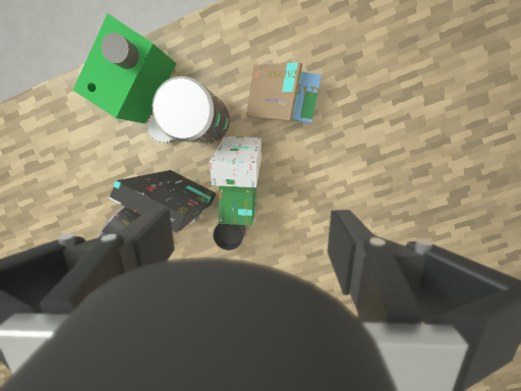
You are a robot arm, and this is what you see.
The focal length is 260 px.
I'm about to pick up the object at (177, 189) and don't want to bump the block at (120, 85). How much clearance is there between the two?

3.3 inches

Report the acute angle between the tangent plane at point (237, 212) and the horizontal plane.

0°

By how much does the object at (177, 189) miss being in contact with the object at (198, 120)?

2.5 inches

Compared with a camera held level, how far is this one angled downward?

79°

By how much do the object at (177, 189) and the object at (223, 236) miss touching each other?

1.2 inches

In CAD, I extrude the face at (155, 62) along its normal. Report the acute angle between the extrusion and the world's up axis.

90°

